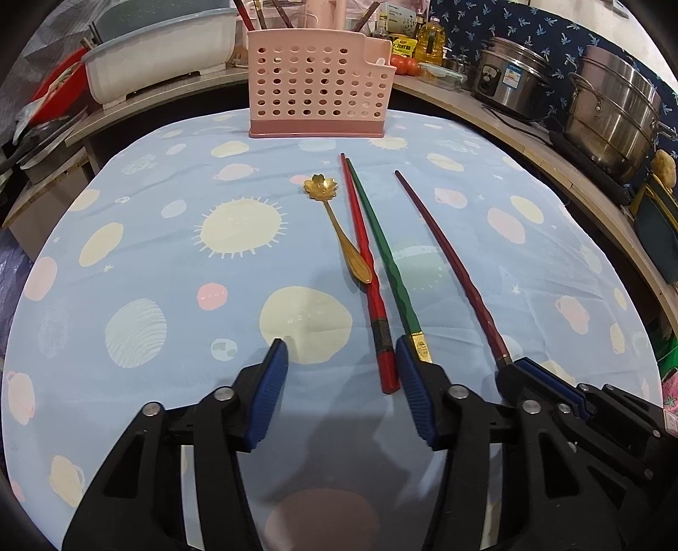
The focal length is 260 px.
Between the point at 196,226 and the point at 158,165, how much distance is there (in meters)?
0.16

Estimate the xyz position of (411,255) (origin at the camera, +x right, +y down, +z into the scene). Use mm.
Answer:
(49, -14, 174)

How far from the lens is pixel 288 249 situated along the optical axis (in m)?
0.17

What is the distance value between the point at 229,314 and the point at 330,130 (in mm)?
269

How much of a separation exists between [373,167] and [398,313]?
17.0 cm

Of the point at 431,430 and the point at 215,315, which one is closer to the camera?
the point at 431,430

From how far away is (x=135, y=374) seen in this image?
0.10 m

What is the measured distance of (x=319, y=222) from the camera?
18.7 cm

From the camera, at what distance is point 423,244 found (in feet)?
0.60

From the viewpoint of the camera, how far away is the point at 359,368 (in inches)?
4.79

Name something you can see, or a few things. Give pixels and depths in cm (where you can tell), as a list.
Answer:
- blue planet-print cloth (168,263): 14.9 cm
- white tub (160,51)
- pink perforated utensil holder (318,87): 25.1 cm
- green chopstick (387,263): 16.4 cm
- gold flower-bowl spoon (339,225): 18.7 cm
- bright red chopstick (376,299): 14.5 cm

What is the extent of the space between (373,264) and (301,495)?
0.14m

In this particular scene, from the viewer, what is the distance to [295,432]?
0.10 metres

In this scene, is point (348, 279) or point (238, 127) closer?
point (348, 279)

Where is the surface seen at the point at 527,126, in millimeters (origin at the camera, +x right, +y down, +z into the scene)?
(586, -465, 556)

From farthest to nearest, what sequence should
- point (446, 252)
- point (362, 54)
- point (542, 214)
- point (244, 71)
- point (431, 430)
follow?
point (244, 71) > point (542, 214) > point (362, 54) > point (446, 252) > point (431, 430)

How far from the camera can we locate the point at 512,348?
5.23 inches

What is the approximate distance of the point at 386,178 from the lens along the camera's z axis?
0.784 feet
